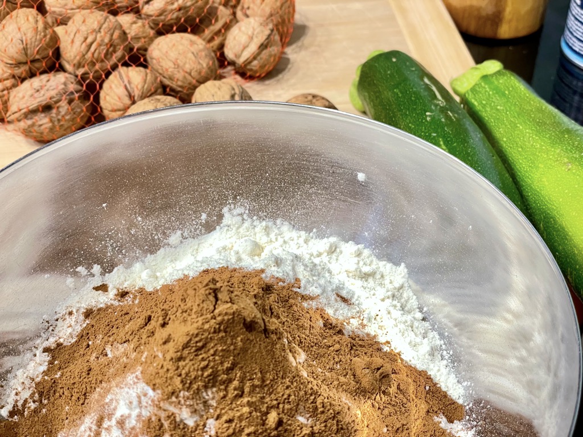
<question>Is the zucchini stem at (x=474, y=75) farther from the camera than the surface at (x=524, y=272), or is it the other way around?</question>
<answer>the zucchini stem at (x=474, y=75)</answer>
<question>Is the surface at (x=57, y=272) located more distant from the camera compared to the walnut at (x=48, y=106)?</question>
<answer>no</answer>
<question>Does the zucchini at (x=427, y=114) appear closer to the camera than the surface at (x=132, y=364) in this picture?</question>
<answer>no</answer>
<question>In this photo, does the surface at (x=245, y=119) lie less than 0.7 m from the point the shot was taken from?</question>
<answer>yes</answer>
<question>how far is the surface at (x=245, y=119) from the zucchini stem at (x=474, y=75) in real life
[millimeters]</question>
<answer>approximately 131 mm</answer>
